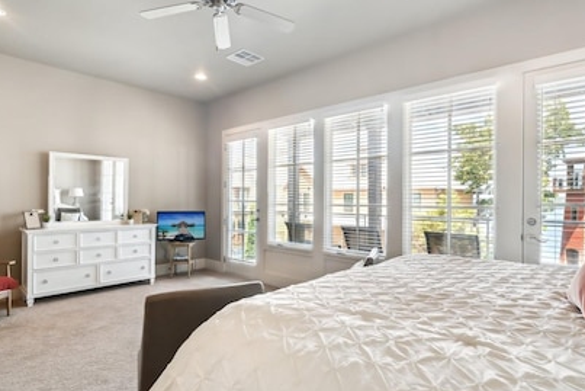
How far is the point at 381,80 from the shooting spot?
3718 mm

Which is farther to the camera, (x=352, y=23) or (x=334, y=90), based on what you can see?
(x=334, y=90)

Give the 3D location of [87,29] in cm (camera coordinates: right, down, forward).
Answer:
(-206, -166, 343)

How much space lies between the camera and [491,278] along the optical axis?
1850 mm

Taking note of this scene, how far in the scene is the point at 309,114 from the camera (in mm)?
4381

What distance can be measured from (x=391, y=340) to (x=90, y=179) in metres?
4.85

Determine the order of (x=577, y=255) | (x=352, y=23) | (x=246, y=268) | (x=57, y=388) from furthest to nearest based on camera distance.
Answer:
(x=246, y=268) > (x=352, y=23) > (x=577, y=255) > (x=57, y=388)

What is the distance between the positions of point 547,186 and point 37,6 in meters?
4.61

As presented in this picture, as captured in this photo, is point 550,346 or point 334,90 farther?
point 334,90

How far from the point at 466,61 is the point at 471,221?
4.79 ft

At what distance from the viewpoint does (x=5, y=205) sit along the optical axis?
161 inches

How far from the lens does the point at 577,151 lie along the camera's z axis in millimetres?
2548

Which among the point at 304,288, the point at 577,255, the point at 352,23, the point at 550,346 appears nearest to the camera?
the point at 550,346

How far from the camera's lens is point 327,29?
3.42m

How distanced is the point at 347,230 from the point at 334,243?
0.26 metres

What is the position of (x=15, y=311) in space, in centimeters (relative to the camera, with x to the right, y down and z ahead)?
(-296, 125, 355)

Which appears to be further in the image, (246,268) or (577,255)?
(246,268)

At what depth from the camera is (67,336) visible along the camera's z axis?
291cm

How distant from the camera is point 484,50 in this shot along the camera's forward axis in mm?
3023

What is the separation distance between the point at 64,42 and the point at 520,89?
4.54 metres

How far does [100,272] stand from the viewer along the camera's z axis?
431 centimetres

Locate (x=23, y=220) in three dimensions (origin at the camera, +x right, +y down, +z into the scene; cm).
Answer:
(-336, 32, 419)

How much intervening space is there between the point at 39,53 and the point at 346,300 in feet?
15.3
